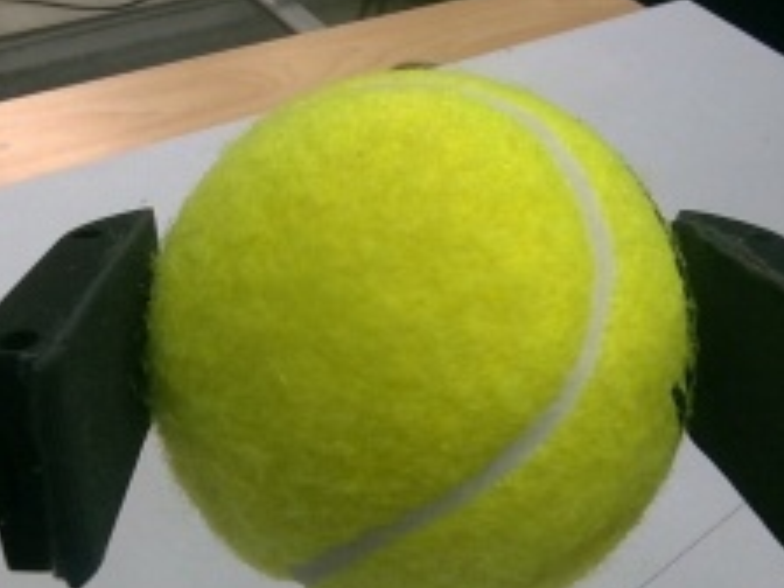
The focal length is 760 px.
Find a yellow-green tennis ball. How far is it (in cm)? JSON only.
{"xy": [421, 309], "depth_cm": 7.9}
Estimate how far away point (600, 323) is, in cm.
8.1
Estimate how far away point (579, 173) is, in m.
0.088
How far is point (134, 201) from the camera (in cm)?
35.9
